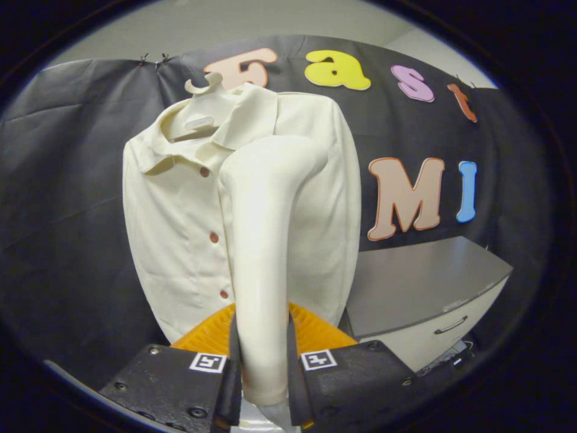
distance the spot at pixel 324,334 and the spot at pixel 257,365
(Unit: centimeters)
4.4 centimeters
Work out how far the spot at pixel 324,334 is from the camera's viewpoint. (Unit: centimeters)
8.7 centimeters
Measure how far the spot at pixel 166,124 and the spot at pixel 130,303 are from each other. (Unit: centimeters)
51.9 centimeters
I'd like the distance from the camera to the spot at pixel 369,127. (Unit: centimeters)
53.0 centimeters
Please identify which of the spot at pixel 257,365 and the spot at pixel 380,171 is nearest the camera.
the spot at pixel 257,365
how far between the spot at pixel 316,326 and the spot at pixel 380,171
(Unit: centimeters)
58.1 centimeters
